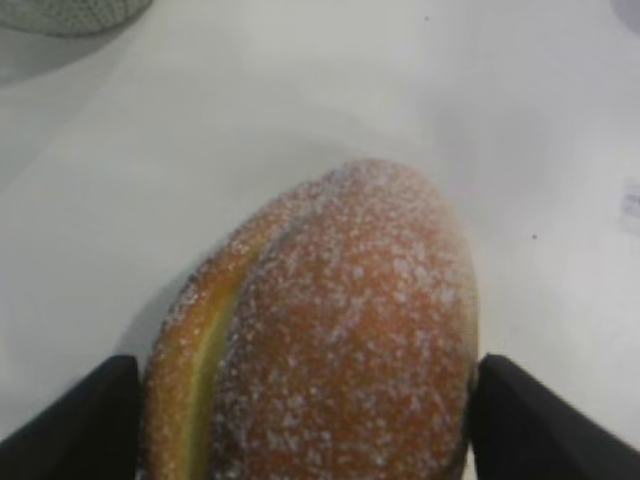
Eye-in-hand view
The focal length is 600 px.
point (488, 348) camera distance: 158 millimetres.
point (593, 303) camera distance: 161 millimetres.
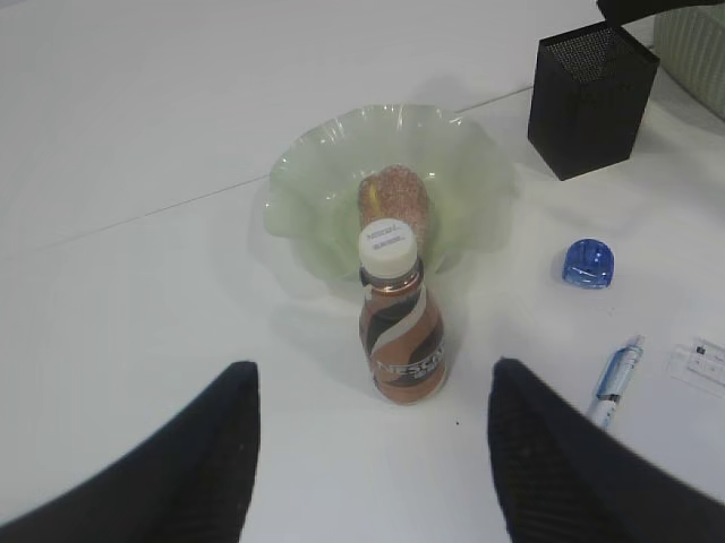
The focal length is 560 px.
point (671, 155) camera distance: 526 millimetres.
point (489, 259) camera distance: 483 millimetres.
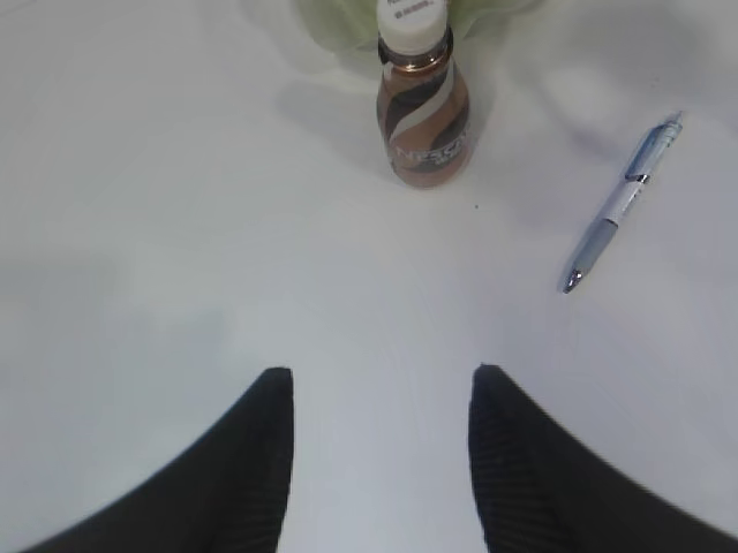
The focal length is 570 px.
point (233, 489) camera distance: 75 millimetres.
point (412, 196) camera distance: 409 millimetres.
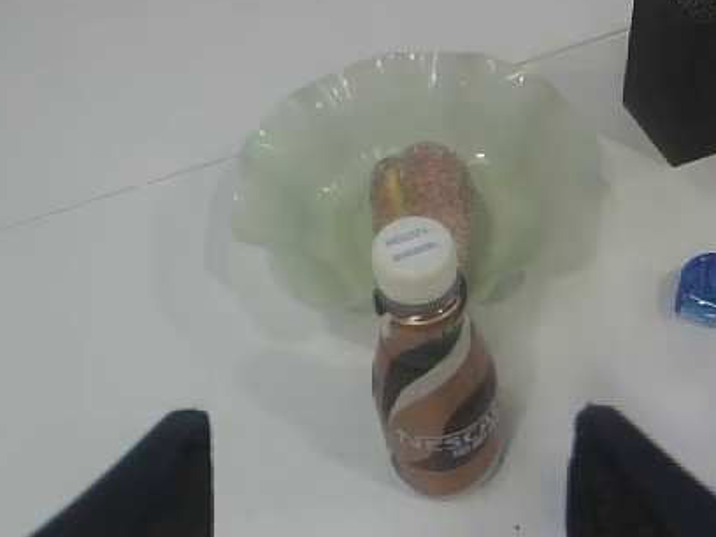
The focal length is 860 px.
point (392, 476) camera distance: 440 millimetres.
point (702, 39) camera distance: 467 millimetres.
